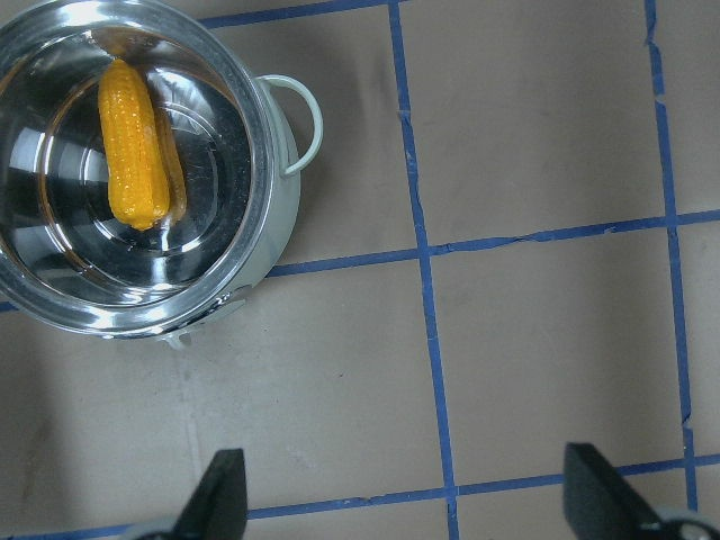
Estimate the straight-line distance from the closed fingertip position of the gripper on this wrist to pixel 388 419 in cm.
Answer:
35.9

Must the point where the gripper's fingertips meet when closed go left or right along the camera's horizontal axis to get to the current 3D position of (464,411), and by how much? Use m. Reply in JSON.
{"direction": "right", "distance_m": 0.084}

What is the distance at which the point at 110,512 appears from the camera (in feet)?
1.696

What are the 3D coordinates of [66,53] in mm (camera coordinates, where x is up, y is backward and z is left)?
(160, -388, 225)

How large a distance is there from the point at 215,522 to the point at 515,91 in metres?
0.461

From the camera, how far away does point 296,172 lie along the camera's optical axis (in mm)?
375

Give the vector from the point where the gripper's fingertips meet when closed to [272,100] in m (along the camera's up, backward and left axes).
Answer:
(0.179, -0.214, 0.078)

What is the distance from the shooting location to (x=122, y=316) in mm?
373

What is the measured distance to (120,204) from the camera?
1.342 feet

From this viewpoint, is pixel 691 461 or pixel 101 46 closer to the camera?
pixel 101 46

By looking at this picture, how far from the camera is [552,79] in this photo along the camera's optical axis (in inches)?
18.96

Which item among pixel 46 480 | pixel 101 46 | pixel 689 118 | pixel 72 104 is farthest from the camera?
pixel 46 480

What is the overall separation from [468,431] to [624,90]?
0.354 meters

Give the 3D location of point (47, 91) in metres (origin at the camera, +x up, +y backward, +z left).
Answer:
(0.137, -0.405, 0.249)

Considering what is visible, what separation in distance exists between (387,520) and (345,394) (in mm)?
134

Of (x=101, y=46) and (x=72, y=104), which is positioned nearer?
(x=101, y=46)

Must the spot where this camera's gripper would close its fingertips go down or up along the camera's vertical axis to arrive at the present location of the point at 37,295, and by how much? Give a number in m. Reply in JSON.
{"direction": "up", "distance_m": 0.039}

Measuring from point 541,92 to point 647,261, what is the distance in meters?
0.189

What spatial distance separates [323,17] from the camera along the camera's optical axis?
1.577ft

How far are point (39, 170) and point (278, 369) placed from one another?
0.267 m

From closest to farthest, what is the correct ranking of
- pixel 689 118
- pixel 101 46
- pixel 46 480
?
pixel 101 46 < pixel 689 118 < pixel 46 480

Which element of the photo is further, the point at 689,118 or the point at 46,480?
the point at 46,480

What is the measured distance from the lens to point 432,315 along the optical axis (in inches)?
19.67

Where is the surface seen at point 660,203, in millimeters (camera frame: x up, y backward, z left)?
(60, -489, -277)

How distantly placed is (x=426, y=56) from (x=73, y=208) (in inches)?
13.44

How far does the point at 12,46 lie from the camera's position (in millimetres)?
364

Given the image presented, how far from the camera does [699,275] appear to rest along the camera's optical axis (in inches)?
19.43
